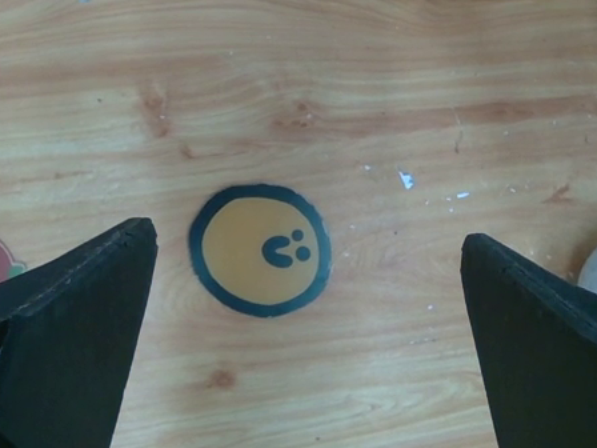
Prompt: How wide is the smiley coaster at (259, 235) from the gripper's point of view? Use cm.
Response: 8.8

